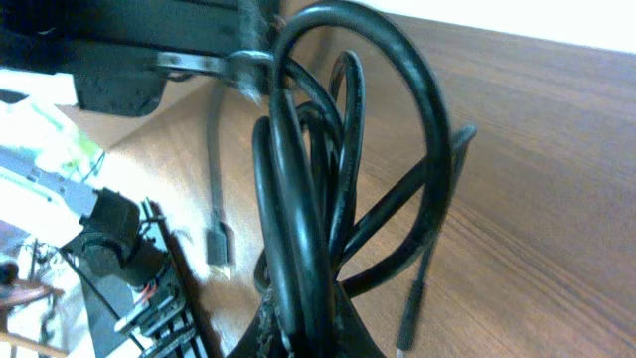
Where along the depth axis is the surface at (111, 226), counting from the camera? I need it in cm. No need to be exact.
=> 39 cm
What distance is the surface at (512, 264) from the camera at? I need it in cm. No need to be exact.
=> 35 cm
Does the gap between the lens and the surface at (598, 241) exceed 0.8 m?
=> no
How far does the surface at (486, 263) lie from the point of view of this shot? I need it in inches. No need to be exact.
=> 14 in
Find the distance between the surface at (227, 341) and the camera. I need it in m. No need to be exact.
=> 0.41 m
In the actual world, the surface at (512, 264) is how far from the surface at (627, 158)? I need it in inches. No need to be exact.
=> 8 in
